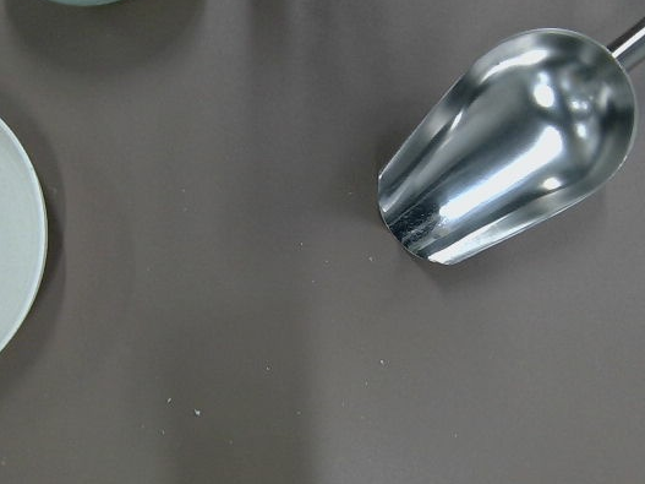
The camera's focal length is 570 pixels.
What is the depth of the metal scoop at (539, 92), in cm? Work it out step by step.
Physical size ≈ 9.5 cm
Edge pixels: (509, 38), (595, 189)
Size in pixels = sqrt((595 - 509)^2 + (189 - 38)^2) = 174 px
Distance = focal length * physical size / size in pixels = 570 * 9.5 / 174 = 31.1 cm
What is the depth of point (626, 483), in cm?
33.0
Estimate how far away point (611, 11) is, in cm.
34.6
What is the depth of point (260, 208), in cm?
35.4
